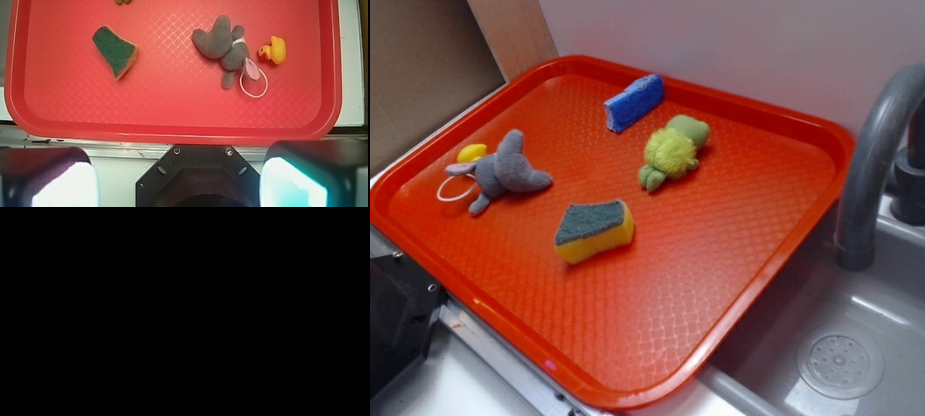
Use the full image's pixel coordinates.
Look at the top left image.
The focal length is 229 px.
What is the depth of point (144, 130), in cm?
27.6
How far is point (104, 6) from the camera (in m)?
0.295
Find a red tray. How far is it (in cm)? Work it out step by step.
Pixel: (168, 118)
Edge pixels: (10, 28), (338, 28)
Apparent span = 338 - 10 = 328 px
Real span ~ 41.3 cm
Depth = focal length * real span / apparent span = 229 * 41.3 / 328 = 28.8 cm
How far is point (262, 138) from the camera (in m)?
0.265
